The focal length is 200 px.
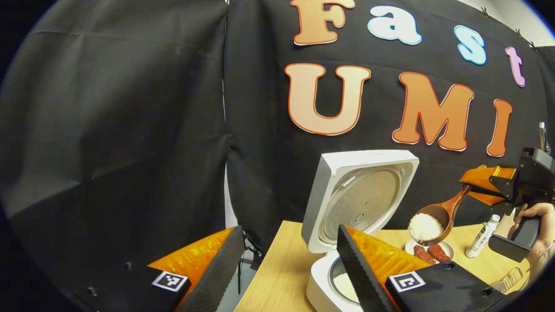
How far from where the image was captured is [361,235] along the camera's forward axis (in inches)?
4.73

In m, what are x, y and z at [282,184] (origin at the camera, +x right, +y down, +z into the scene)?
(0.024, 0.152, 0.916)

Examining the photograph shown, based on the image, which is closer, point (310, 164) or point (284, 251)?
point (284, 251)

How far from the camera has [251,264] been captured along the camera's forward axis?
112.1 centimetres

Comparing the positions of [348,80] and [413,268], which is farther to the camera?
[348,80]

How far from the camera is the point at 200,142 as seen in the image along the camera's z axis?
71.1 cm

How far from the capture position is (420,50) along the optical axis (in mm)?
514

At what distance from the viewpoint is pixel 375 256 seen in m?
0.092

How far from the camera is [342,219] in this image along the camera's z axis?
348 mm

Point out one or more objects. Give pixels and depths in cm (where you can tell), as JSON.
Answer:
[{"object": "wooden spoon", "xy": [428, 225]}, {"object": "white rice cooker", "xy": [334, 302]}, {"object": "plate", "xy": [429, 252], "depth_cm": 47.0}]

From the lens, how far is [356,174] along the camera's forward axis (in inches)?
11.55

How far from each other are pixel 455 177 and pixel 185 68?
44.89 inches

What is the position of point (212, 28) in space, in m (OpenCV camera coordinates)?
(-0.290, -0.609, 0.654)

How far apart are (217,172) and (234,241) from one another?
73.0cm

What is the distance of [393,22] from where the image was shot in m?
0.520

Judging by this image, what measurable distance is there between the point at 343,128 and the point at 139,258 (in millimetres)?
879

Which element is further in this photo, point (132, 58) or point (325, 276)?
point (132, 58)

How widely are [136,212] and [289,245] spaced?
0.507 meters
